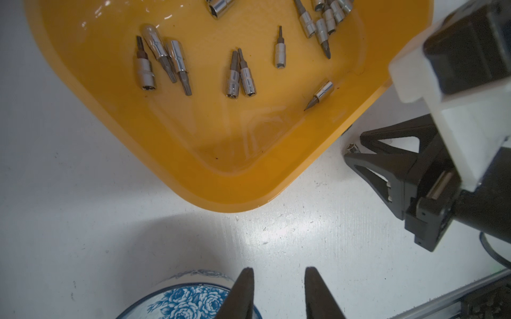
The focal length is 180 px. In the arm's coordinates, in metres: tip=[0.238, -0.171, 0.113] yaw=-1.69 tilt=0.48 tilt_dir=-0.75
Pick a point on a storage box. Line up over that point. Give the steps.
Storage box: pixel (221, 179)
Going straight down, the gripper lands at: (236, 209)
Offset right in the picture: about -0.017 m
Offset up in the picture: about 0.033 m
Picture right, in the arm's axes = (cos(yaw), sin(yaw)) = (cos(-1.69), sin(-1.69)) = (-0.119, -0.993)
Picture up, in the arm's axes = (-sin(yaw), cos(yaw)) = (0.993, -0.119)
Move = offset right * picture right + offset up * picture up = -0.017 * (-0.119, -0.993) + 0.033 * (0.993, -0.119) = (0.035, 0.013) m
Goal = tip + move = (0.238, -0.171) + (0.035, 0.013) = (0.273, -0.158) m
Distance to move = sqrt(0.035^2 + 0.013^2) = 0.037 m
Already lined up (within 0.02 m)? 0.037 >= 0.02, so no
